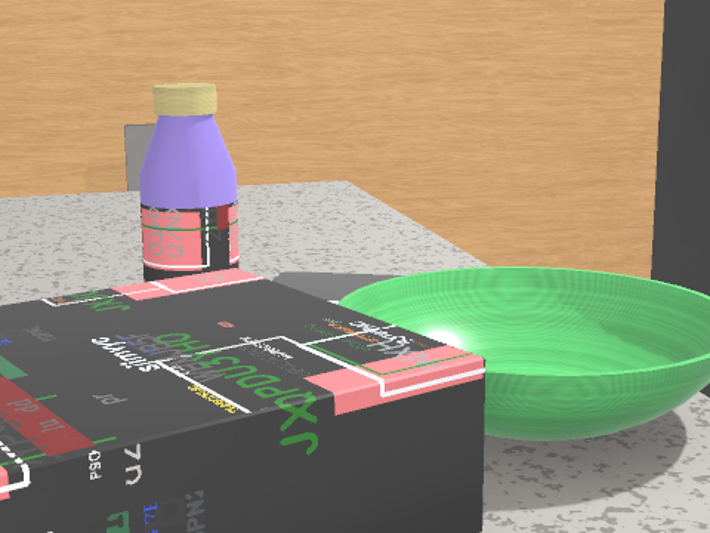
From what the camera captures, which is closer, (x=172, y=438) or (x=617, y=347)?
(x=172, y=438)

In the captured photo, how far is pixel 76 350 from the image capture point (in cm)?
39.5

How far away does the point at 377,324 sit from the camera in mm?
422

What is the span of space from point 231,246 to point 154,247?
3.7 centimetres

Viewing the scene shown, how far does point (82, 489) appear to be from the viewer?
30.7 centimetres

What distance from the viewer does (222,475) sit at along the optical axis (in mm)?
333

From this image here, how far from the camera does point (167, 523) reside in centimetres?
32.5

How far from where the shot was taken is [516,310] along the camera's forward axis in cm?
58.3

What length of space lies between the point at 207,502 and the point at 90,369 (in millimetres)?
70

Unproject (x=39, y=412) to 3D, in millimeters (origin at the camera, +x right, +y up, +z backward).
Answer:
(-91, -42, -336)

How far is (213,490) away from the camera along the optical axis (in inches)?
13.06

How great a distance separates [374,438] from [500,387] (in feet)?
0.271

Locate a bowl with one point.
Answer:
(565,339)

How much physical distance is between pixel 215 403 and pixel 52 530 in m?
0.061

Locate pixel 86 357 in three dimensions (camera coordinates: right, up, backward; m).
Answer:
(-0.089, -0.030, -0.387)

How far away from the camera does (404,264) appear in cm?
79.3
